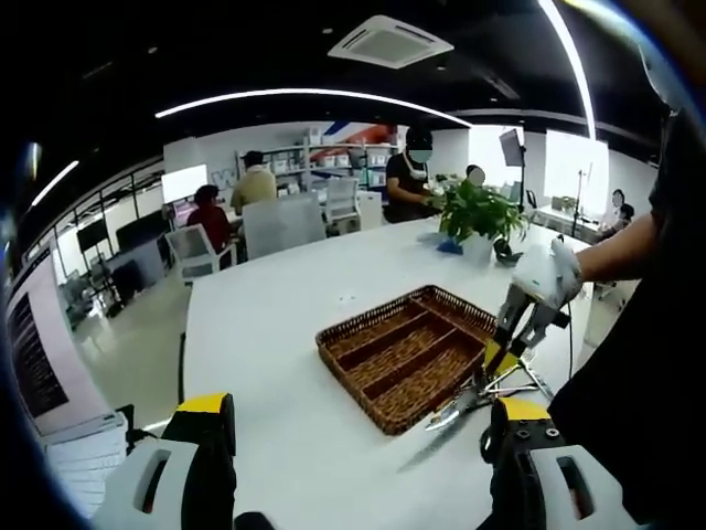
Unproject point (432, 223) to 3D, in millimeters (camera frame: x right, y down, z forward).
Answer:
(388, -345, 1267)

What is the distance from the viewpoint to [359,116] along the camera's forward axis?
400.8 cm

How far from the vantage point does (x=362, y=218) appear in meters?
2.686

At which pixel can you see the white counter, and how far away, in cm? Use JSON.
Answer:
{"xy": [276, 331], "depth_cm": 50.7}

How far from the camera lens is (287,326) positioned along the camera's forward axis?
0.527 m

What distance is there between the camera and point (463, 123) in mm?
3949

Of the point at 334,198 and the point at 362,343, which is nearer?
the point at 362,343

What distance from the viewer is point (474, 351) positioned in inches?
16.92

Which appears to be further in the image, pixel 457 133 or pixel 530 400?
pixel 457 133

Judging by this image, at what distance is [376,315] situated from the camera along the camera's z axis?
0.529 meters

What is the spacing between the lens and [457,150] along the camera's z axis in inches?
171.60

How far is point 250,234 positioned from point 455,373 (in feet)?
3.819

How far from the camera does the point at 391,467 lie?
0.864ft

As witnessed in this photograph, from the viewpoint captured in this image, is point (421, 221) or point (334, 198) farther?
point (334, 198)

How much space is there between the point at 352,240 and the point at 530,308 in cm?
76.4

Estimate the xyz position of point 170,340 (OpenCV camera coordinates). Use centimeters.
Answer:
(-186.3, 54.0, 160.9)

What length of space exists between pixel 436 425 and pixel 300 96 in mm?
5058

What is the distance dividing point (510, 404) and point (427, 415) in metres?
0.310
